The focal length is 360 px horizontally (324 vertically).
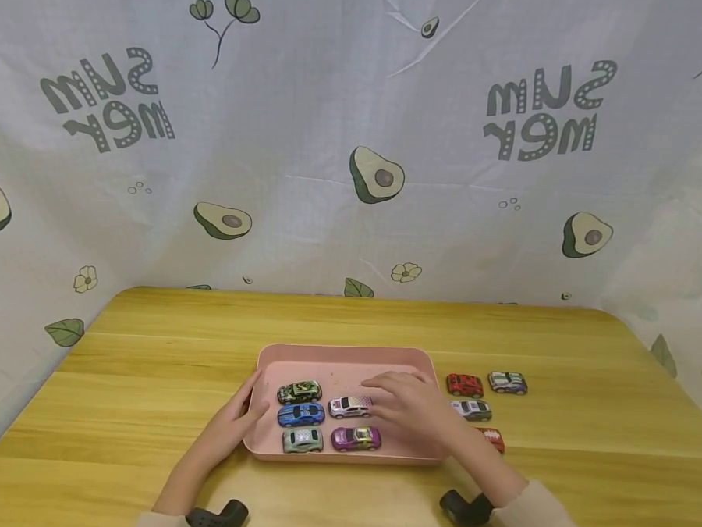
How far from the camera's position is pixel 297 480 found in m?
0.442

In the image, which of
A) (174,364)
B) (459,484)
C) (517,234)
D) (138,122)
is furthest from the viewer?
(517,234)

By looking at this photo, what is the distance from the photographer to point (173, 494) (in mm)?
378

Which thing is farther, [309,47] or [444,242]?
[444,242]

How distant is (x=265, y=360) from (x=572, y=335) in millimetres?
543

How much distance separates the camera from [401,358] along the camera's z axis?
1.934 ft

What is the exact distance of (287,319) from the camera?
669 mm

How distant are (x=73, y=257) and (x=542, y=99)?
2.429 feet

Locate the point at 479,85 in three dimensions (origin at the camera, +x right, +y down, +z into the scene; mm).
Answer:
(167, -259, 496)

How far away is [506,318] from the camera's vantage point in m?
0.705

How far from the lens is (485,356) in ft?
2.048

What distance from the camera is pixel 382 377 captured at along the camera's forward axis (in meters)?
0.486

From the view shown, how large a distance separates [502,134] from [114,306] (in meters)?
0.739

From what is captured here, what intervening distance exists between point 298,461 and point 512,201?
1.703 ft

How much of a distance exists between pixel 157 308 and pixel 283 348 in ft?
0.907

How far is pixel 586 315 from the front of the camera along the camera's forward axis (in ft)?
2.400

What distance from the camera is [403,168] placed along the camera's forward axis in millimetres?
560

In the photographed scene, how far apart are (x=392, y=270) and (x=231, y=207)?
0.317 metres

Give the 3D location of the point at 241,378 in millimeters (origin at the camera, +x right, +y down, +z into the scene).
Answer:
(-172, 199, 554)

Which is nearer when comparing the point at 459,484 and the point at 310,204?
the point at 459,484

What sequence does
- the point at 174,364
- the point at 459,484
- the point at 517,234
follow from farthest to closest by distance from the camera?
1. the point at 517,234
2. the point at 174,364
3. the point at 459,484

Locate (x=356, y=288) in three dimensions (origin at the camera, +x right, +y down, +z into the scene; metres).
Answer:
(0.010, 0.056, 0.728)

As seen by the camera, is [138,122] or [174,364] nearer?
[138,122]
